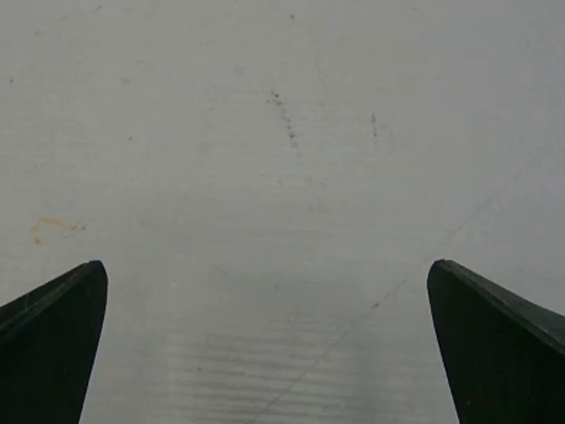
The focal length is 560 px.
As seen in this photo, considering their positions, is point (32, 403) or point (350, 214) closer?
point (32, 403)

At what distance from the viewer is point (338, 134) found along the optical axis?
233mm

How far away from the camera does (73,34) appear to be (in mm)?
249

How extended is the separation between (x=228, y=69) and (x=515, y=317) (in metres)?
0.175

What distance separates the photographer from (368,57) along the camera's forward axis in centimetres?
25.0

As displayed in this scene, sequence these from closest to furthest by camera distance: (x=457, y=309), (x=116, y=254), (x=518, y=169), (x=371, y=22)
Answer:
(x=457, y=309)
(x=116, y=254)
(x=518, y=169)
(x=371, y=22)

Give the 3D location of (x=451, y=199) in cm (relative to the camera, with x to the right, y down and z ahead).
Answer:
(6.7, -0.5, 22.4)

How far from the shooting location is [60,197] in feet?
0.708

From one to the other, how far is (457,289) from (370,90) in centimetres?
13.2

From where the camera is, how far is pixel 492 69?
25.1 centimetres

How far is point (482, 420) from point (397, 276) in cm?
9.4

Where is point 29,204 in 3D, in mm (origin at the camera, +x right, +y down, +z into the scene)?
(-98, -3, 214)

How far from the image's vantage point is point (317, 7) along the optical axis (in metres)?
0.262

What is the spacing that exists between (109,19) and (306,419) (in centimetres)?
19.2

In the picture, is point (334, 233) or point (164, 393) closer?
point (164, 393)

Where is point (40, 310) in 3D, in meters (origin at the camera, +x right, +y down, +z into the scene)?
(-0.047, 0.019, 0.110)

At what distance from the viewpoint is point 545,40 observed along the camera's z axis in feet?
0.851

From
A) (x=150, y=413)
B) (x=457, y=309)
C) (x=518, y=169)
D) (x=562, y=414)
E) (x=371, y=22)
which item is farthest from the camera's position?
(x=371, y=22)

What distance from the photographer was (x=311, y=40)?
0.253 m

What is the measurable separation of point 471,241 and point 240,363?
3.86 inches

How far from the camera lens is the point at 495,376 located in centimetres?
11.0

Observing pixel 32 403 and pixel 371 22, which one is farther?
pixel 371 22

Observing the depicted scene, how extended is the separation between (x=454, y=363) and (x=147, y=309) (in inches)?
4.33
